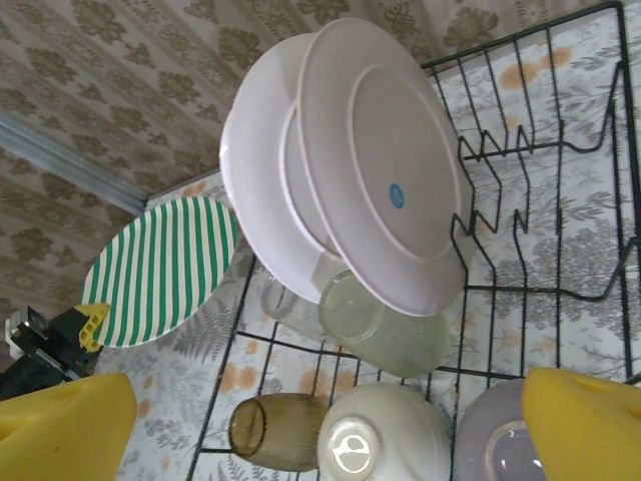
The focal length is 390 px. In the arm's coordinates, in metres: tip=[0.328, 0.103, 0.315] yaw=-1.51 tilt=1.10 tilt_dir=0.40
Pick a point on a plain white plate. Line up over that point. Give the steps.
Plain white plate: at (261, 157)
Where the gripper would land: (516, 442)
Gap right in the image: about -0.106 m
Gap up in the image: about 0.195 m
Image right, in the arm's axes = (cos(yaw), sin(yaw)) = (cos(-1.51), sin(-1.51)) = (0.061, -0.998)
Image up, in the arm's axes = (-sin(yaw), cos(yaw)) = (0.998, 0.061)
Move = gap right * image right + gap up * image up = -0.106 * (0.061, -0.998) + 0.195 * (0.998, 0.061) = (0.188, 0.118) m
Goal = tip + move = (0.328, 0.103) + (0.188, 0.118) = (0.516, 0.221) m
Distance to move = sqrt(0.188^2 + 0.118^2) = 0.222 m
Already lined up (within 0.02 m)? 0.222 >= 0.02, so no
